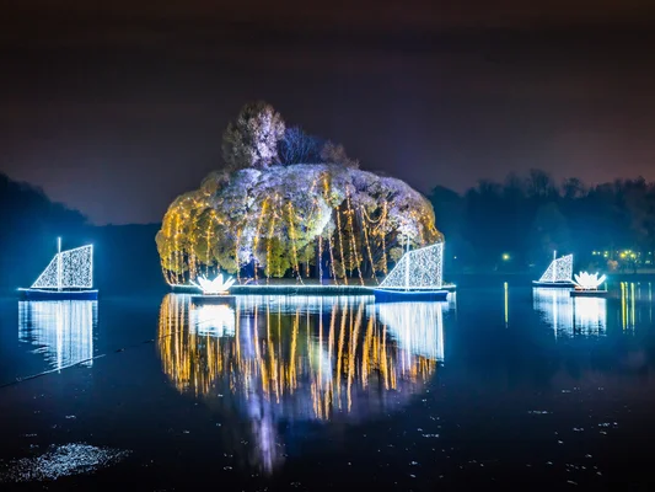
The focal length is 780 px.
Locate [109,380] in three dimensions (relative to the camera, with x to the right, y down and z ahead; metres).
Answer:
(-3.17, 1.96, 11.42)

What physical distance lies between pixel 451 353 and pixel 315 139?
34.6m

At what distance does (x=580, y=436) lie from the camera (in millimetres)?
7975

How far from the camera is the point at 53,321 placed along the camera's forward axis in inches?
842

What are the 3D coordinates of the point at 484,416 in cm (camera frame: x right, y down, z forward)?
(178, 193, 889)

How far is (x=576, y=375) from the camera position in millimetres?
11857

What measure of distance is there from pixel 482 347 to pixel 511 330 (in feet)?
12.9

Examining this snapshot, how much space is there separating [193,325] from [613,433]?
45.0ft

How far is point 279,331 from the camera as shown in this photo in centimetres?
1838

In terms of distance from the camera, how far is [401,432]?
317 inches

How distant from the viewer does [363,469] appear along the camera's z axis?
674 cm

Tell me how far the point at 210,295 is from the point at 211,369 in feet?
63.7

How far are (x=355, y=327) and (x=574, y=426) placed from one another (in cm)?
1100

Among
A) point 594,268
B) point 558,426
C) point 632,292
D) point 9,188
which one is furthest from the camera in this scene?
point 594,268

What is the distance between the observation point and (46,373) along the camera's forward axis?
12042mm

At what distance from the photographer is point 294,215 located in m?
39.6

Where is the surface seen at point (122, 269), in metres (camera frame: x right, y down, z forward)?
(-18.67, 2.18, 71.33)

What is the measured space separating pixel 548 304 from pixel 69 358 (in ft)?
67.5

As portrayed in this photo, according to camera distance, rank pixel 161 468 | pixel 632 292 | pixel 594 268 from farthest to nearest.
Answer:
pixel 594 268 > pixel 632 292 > pixel 161 468

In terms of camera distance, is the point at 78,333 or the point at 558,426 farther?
the point at 78,333

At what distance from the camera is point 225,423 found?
8407 mm

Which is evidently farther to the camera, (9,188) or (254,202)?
(9,188)

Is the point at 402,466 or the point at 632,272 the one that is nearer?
the point at 402,466
